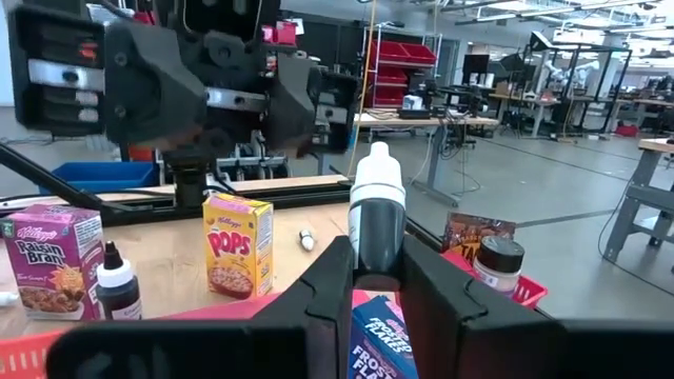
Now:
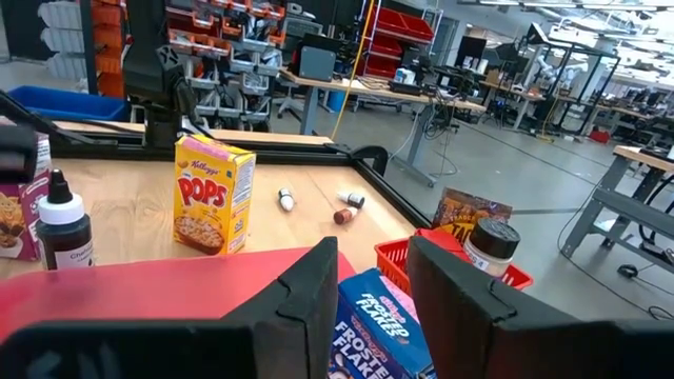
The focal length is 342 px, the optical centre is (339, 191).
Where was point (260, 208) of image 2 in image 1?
[283, 251]
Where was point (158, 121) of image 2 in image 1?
[186, 184]
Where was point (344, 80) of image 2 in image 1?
[354, 115]
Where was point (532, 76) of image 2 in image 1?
[543, 81]
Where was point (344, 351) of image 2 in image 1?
[363, 372]
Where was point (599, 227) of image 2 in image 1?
[641, 226]
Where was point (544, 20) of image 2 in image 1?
[545, 26]
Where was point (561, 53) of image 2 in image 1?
[569, 54]
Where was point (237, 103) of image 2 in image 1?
[256, 151]
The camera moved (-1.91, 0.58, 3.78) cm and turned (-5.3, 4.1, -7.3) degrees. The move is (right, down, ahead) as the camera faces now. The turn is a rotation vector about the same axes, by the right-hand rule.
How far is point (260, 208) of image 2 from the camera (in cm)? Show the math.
Same point in image 1: (283, 251)
Lens distortion: small
Corrected for the turn = (283, 251) rotated by (5.3, -4.1, 7.3) degrees = (253, 210)
Disparity in x = 253 − 260 = -7 px, too small to triangulate
Depth by eye ≈ 50.2 cm
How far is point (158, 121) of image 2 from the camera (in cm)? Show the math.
Same point in image 1: (186, 184)
Lens distortion: small
Corrected for the turn = (186, 184) rotated by (5.3, -4.1, 7.3) degrees = (158, 130)
Disparity in y = 130 − 121 = 9 px, too small to triangulate
Depth by eye ≈ 55.2 cm
